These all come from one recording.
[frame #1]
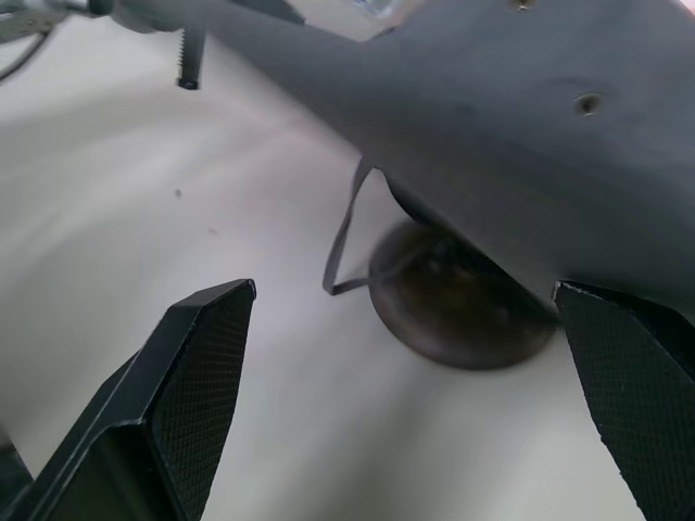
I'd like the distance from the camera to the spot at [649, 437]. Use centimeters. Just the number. 6.9
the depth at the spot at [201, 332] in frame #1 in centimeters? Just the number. 7.1
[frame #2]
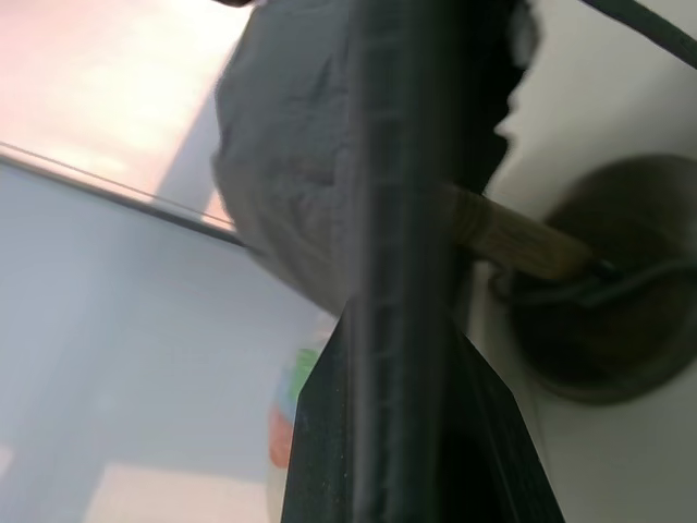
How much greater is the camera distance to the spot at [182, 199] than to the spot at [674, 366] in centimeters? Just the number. 62.9
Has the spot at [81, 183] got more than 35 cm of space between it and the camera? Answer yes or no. Yes.
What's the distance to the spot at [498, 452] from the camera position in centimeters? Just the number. 6.0
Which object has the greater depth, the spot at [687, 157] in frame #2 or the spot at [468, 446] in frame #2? spot at [687, 157] in frame #2
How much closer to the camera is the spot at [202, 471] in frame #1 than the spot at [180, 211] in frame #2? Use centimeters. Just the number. 76.3
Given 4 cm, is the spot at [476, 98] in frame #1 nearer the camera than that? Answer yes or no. No.
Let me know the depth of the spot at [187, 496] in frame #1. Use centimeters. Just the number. 6.5
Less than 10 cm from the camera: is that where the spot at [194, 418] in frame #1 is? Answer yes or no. Yes.
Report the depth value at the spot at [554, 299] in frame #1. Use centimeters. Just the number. 10.3
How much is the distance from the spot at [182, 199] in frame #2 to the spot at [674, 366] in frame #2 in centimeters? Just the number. 81.4
